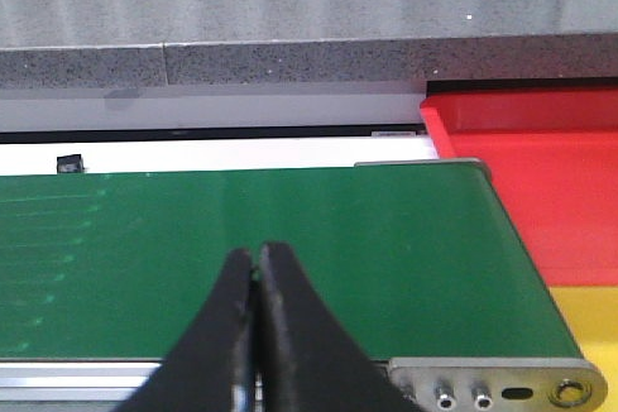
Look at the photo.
- alignment offset from the gripper axis to the yellow tray near (614, 321): 0.18 m right, then 0.14 m down
- the yellow tray near (614, 321) distance along gripper axis: 0.17 m
